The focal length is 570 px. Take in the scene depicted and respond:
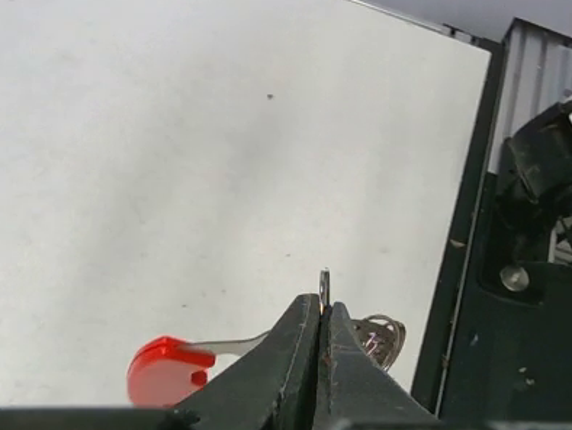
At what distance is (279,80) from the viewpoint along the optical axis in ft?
2.197

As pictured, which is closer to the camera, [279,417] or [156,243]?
[279,417]

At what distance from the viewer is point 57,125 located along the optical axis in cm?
61.1

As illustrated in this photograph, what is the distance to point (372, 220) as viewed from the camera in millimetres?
587

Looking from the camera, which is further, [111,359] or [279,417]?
[111,359]

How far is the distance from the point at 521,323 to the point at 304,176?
267mm

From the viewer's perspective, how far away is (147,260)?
1.787ft

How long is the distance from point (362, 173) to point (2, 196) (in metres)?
0.355

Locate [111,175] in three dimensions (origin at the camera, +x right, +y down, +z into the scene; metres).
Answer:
(-0.172, -0.039, 0.588)

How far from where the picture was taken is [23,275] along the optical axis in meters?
0.528

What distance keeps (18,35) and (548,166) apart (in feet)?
1.890

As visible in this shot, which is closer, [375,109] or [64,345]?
[64,345]

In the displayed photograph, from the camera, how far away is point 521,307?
1.803 feet

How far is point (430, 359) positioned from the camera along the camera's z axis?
0.519m

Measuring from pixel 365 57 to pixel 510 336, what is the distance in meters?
0.372

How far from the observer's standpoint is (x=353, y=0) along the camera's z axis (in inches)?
29.54

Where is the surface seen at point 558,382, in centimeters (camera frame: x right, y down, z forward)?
(25.9, 15.9, 51.3)

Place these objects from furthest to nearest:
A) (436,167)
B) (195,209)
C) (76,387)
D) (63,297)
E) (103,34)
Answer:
1. (103,34)
2. (436,167)
3. (195,209)
4. (63,297)
5. (76,387)

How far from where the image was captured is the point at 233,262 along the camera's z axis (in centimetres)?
55.1

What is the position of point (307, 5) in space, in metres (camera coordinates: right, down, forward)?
(0.028, -0.265, 0.736)

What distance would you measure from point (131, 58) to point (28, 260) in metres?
0.258

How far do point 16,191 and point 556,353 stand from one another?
1.786 feet

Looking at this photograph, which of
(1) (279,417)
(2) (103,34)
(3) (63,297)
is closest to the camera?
(1) (279,417)
